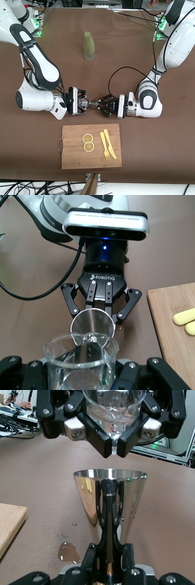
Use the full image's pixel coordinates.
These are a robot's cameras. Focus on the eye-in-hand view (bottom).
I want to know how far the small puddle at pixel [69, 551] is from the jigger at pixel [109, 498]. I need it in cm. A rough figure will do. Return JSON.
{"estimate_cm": 21}

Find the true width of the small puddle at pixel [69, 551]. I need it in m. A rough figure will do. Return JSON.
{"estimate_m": 0.03}

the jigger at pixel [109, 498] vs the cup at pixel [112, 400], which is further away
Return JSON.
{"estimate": "cup"}

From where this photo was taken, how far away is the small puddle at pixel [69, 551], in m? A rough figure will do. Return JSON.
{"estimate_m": 0.29}

